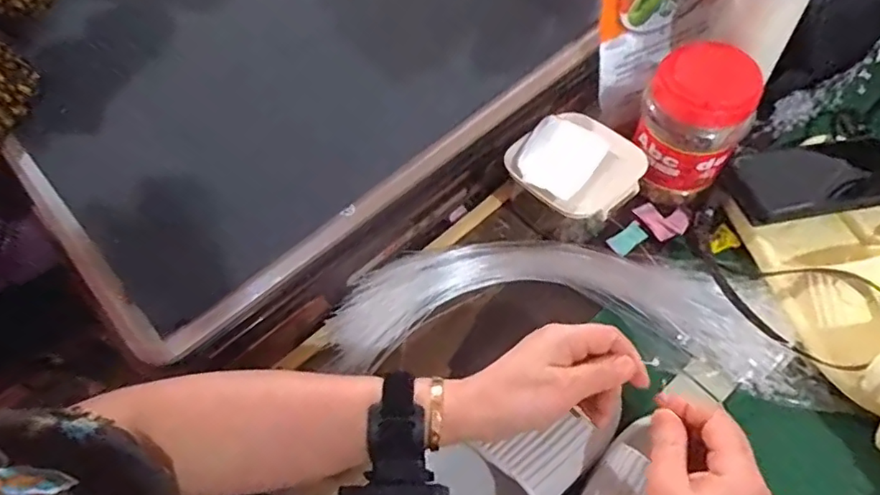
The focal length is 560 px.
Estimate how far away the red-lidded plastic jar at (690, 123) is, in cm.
51.3
